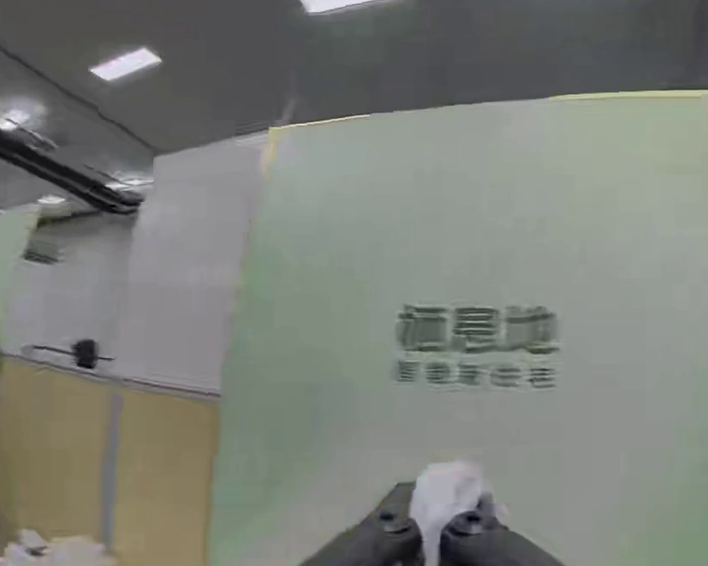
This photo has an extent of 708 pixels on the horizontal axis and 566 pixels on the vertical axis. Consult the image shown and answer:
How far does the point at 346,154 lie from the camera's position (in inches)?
45.34

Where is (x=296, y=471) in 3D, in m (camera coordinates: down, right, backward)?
(0.386, -0.126, -0.959)

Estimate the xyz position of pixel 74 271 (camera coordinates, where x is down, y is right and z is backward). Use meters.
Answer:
(-0.185, -4.367, -6.890)

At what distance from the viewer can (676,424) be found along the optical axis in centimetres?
68.6

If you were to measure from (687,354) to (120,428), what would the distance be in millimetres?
1370

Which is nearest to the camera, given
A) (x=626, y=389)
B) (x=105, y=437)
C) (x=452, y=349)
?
(x=626, y=389)

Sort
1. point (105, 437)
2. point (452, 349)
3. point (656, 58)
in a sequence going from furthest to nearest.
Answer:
point (656, 58), point (105, 437), point (452, 349)

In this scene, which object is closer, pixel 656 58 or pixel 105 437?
pixel 105 437

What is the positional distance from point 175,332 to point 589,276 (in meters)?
1.004

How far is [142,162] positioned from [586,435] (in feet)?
26.665

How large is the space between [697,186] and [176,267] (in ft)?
4.197

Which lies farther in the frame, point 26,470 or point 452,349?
point 26,470

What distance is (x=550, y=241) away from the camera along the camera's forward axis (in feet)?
2.903

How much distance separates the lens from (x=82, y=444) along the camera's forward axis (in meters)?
1.298

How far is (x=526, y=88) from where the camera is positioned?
5.722 m

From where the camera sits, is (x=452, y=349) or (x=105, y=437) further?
(x=105, y=437)

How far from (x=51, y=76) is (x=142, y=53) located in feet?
5.412

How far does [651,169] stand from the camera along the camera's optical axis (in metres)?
0.833

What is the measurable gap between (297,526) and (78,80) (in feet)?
24.036

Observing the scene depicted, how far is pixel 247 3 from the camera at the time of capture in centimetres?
479.1

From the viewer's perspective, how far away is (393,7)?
470.2 cm

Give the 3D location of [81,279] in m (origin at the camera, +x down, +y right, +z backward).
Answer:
(-0.054, -4.138, -6.731)

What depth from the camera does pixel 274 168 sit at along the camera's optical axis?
123.7 centimetres
